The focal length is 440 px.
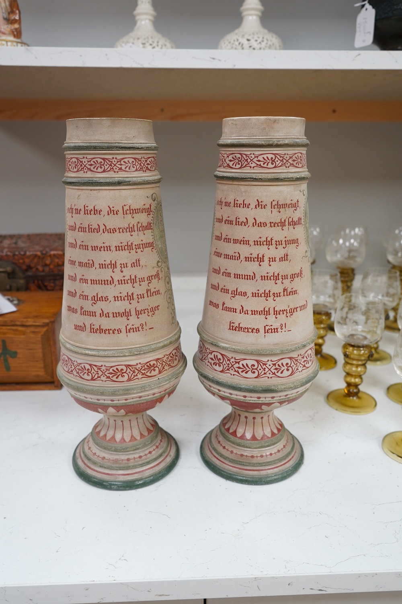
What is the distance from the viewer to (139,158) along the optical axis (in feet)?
1.62

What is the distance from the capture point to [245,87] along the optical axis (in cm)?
97

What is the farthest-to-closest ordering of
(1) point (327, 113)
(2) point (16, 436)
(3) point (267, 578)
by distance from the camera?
(1) point (327, 113) > (2) point (16, 436) > (3) point (267, 578)

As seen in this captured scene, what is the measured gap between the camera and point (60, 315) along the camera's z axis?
33.7 inches

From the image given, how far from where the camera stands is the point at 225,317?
537mm

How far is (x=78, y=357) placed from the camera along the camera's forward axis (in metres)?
0.54

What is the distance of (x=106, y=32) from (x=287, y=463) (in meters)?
1.11

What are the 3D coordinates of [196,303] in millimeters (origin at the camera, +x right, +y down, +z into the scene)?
(-12, 3, 1201)

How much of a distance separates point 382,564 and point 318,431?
245mm

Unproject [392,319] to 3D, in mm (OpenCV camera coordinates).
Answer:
(490, 45, 1114)

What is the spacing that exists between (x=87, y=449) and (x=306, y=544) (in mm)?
314

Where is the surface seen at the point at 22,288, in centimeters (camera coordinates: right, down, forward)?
(-40, -3, 99)

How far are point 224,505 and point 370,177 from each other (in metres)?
1.07

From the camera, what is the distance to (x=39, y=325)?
794mm

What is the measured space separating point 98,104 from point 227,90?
1.19ft

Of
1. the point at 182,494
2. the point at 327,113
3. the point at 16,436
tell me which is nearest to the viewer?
the point at 182,494

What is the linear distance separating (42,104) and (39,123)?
0.06 meters

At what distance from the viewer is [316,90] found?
39.6 inches

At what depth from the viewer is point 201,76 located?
851 mm

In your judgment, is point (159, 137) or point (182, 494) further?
point (159, 137)

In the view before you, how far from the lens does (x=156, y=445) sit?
0.62 meters

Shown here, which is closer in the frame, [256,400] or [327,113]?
[256,400]

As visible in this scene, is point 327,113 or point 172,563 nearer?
point 172,563
